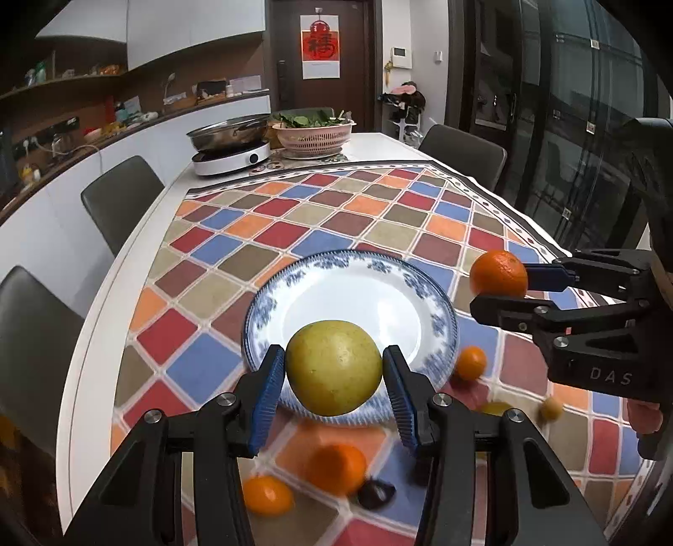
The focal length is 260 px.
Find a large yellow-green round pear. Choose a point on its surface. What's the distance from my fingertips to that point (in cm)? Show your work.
Where the fingertips would meet: pixel (333, 352), depth ≈ 13.1 cm
Large yellow-green round pear: pixel (332, 359), depth ≈ 10.2 cm
Forward = object depth - fingertip depth = 10.2 - 13.1 = -2.9 cm
Right of the fingertips ≈ 0.0 cm
Down from the fingertips ≈ -0.5 cm
Straight-line distance = √(forward² + right² + down²) = √((-2.9)² + 0.0² + (-0.5)²) = 2.9 cm
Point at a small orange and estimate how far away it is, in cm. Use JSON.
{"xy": [470, 364], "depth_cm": 20.0}
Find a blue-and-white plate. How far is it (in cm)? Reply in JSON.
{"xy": [379, 292], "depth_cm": 29.8}
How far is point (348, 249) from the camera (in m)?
0.367
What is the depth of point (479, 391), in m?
0.203
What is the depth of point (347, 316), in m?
0.275
